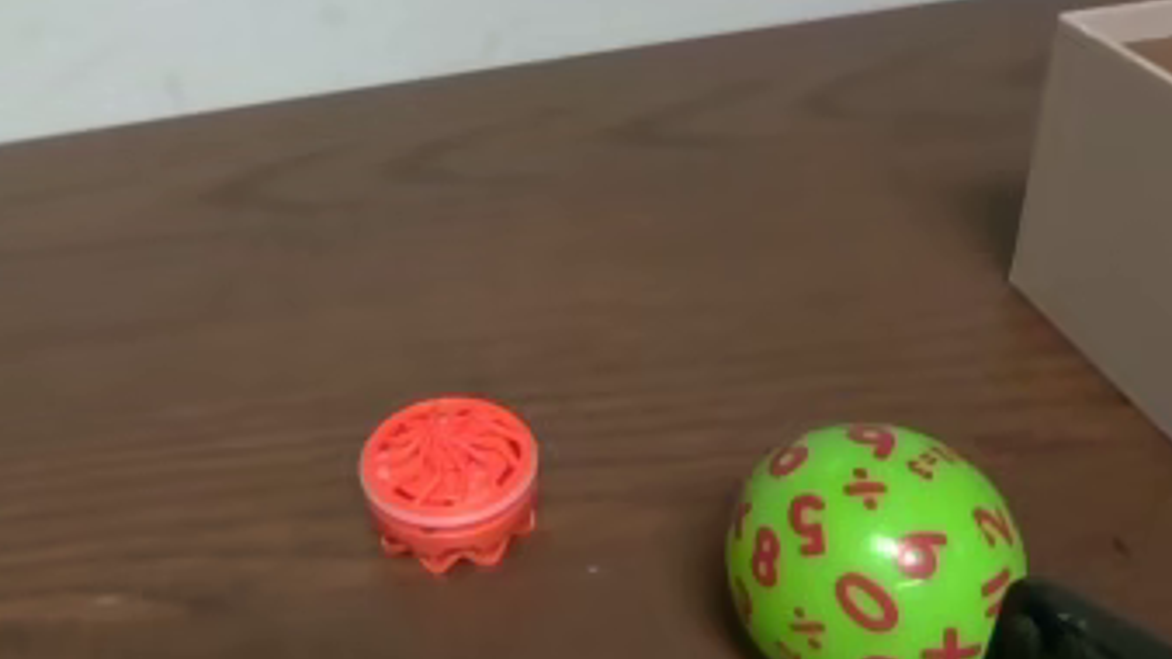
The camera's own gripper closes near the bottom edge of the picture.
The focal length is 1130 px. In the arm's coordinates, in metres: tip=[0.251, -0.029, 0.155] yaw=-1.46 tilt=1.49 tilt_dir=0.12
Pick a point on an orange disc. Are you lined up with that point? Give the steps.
Orange disc: at (445, 463)
Spot straight below the gripper: below the image
Gap right in the image ≈ -0.009 m
Gap up in the image ≈ 0.179 m
Image right, in the arm's axes = (cos(yaw), sin(yaw)) = (cos(-1.46), sin(-1.46)) = (0.111, -0.994)
Image up, in the arm's axes = (-sin(yaw), cos(yaw)) = (0.994, 0.111)
Move = gap right · image right + gap up · image up = -0.009 · (0.111, -0.994) + 0.179 · (0.994, 0.111) = (0.177, 0.029) m
Goal = tip + move = (0.251, -0.029) + (0.177, 0.029) = (0.428, 0.000) m
Distance to move = √(0.177² + 0.029²) = 0.179 m
Lined up (within 0.02 m)? 0.179 ≥ 0.02, so no
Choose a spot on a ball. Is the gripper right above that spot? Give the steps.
Ball: at (879, 556)
Spot straight below the gripper: below the image
Gap right in the image ≈ 0.084 m
Gap up in the image ≈ 0.103 m
Image right, in the arm's axes = (cos(yaw), sin(yaw)) = (cos(-1.46), sin(-1.46)) = (0.111, -0.994)
Image up, in the arm's axes = (-sin(yaw), cos(yaw)) = (0.994, 0.111)
Move = gap right · image right + gap up · image up = 0.084 · (0.111, -0.994) + 0.103 · (0.994, 0.111) = (0.112, -0.072) m
Goal = tip + move = (0.251, -0.029) + (0.112, -0.072) = (0.363, -0.101) m
Distance to move = √(0.112² + (-0.072)²) = 0.133 m
Lined up (within 0.02 m)? 0.133 ≥ 0.02, so no
